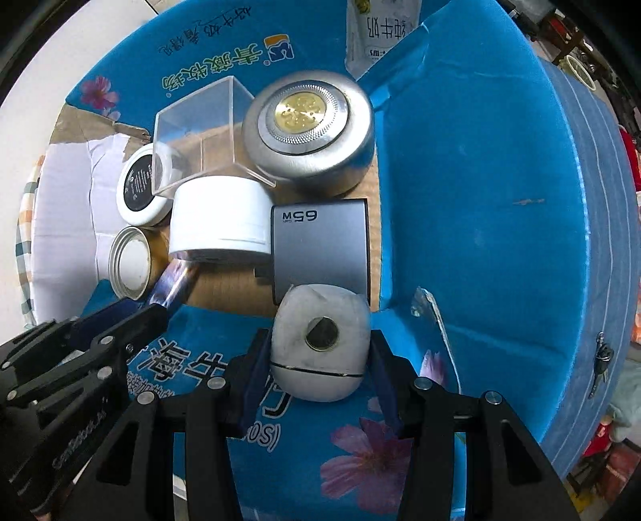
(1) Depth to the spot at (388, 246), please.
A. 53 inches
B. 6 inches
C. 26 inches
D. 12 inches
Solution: B.
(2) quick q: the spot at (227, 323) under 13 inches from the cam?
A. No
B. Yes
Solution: B.
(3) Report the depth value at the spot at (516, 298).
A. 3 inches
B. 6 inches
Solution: A.
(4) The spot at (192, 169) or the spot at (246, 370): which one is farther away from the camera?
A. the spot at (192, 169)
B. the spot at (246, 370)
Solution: A.
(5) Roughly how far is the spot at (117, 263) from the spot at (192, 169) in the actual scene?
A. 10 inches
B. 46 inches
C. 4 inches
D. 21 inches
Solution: C.
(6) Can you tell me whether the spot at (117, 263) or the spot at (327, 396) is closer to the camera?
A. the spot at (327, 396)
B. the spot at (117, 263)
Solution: A.
